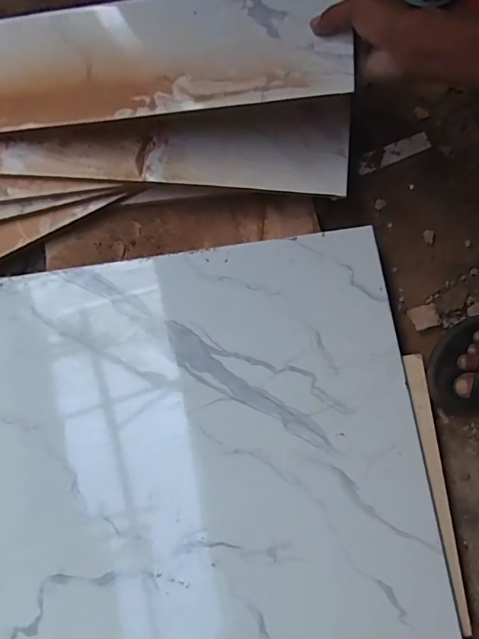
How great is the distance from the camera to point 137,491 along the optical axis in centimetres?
50.1

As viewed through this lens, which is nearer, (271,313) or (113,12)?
(271,313)

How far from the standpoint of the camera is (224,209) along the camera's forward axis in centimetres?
61.6

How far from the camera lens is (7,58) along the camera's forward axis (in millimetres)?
638

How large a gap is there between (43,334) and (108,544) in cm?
23.8

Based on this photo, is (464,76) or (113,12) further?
(113,12)

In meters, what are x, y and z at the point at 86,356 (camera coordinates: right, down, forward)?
(-0.160, 0.043, 0.554)

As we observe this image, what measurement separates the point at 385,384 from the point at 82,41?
1.772ft

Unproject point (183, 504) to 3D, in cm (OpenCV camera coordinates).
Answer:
(-5.1, 19.3, 48.8)

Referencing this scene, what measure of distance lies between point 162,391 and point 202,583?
19.8cm

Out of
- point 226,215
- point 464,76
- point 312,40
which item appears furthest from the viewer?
point 226,215

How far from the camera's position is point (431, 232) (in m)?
0.562

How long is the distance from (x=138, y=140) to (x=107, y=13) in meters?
0.150

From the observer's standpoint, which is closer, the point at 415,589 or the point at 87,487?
the point at 415,589

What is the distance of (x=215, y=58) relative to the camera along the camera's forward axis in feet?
1.736

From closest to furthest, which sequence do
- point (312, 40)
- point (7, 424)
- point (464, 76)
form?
point (464, 76) < point (312, 40) < point (7, 424)

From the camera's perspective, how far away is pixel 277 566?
1.494ft

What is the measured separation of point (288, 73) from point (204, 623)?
1.865ft

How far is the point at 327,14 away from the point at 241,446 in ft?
1.518

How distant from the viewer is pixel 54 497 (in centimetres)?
51.4

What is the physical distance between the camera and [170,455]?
50.6 cm

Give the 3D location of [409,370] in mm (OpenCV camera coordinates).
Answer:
(201, 61, 500)

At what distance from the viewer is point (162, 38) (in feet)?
1.829
